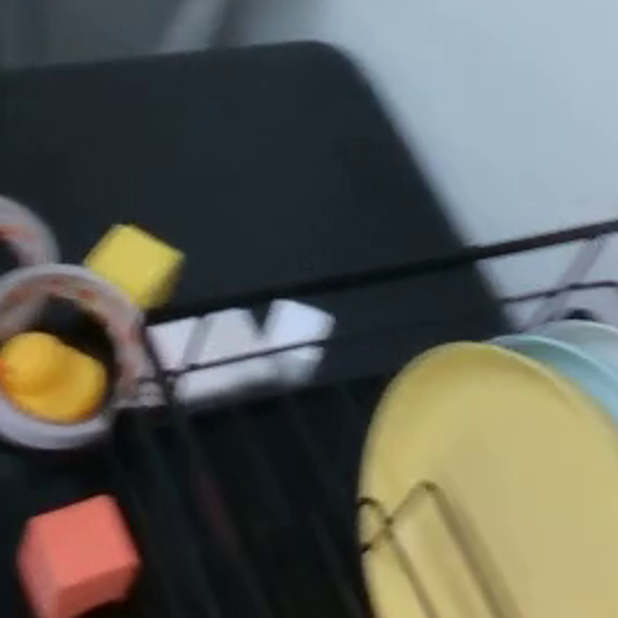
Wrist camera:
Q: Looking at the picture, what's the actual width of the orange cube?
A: 51 mm
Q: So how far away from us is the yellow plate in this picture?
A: 574 mm
